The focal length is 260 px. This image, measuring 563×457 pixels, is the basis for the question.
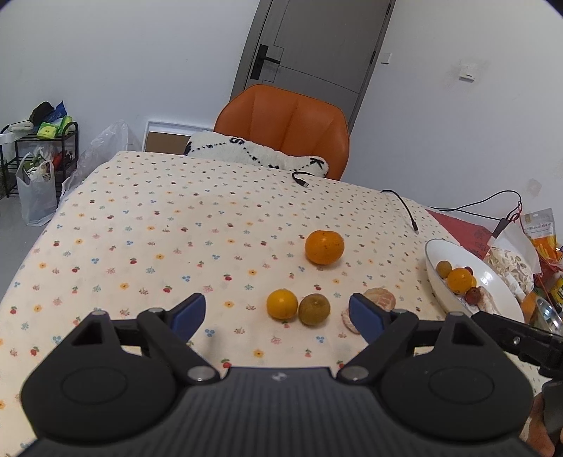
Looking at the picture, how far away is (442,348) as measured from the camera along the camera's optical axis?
6.2 cm

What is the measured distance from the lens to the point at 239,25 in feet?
3.875

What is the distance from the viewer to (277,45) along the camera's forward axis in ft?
4.282

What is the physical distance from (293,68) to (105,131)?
3.927 ft

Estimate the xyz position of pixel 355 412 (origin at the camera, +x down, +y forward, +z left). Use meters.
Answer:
(0.038, 0.045, -0.017)

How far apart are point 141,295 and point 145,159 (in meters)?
0.304

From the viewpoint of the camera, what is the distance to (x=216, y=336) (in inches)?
7.01

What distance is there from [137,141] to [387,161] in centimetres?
151.4

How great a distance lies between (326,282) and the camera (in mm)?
266

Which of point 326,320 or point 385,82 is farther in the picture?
point 385,82

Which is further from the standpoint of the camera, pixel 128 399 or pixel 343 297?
pixel 343 297

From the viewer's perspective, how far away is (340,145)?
0.835 meters

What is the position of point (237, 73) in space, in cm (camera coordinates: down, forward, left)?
(-98.2, 136.6, 25.2)

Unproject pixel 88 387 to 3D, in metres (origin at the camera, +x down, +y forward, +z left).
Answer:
(0.038, 0.043, 0.047)

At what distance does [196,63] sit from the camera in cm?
127.0

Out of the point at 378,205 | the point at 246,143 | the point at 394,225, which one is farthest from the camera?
the point at 246,143

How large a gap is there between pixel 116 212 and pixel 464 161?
1.237 meters

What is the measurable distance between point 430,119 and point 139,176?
133.0cm

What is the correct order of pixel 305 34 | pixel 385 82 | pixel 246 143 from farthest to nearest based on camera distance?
pixel 385 82
pixel 305 34
pixel 246 143

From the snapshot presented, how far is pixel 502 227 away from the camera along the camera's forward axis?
0.557 m

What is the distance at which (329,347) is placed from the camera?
0.647 ft

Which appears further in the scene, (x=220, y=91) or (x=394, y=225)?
(x=220, y=91)

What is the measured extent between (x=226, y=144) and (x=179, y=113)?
2.983 ft
